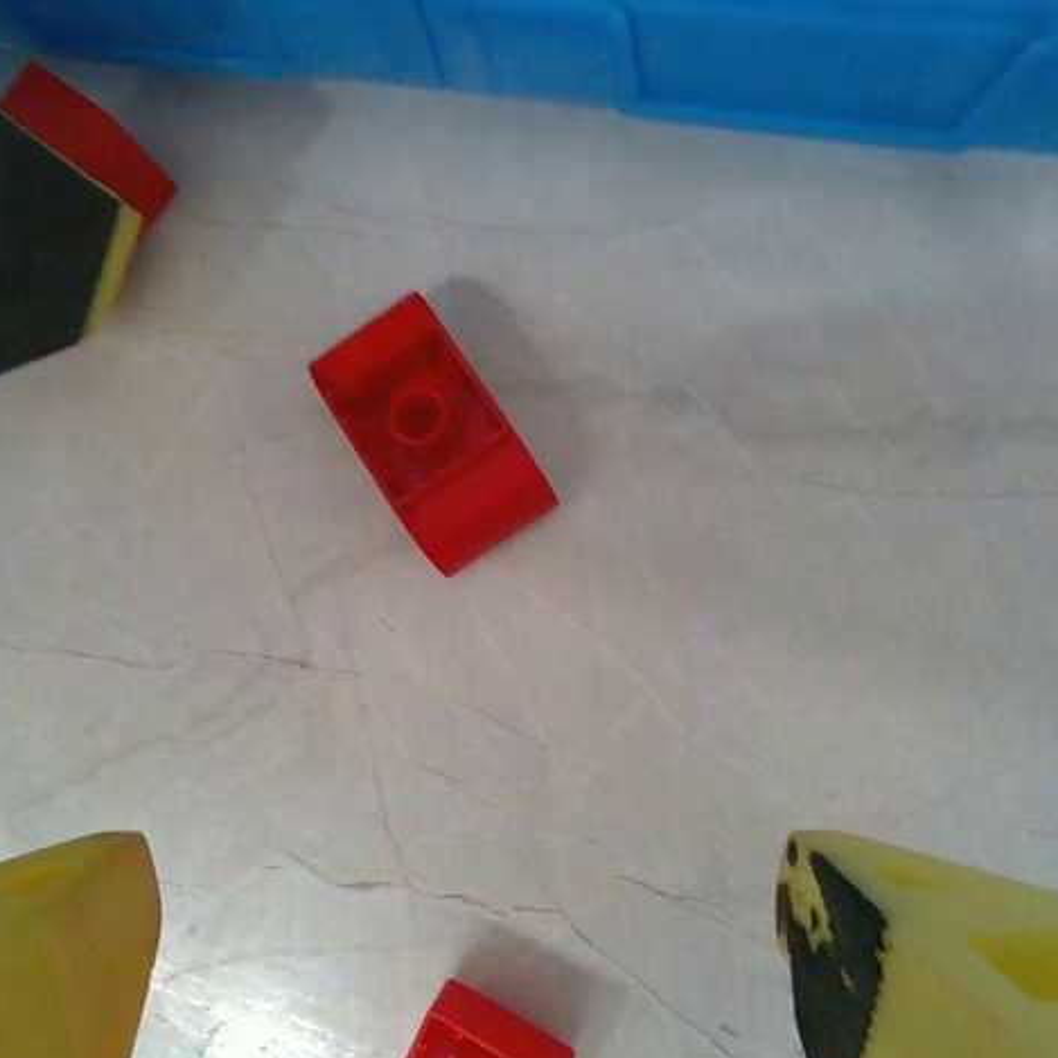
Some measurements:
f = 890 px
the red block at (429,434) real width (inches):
1.2
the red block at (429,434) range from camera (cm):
19.6
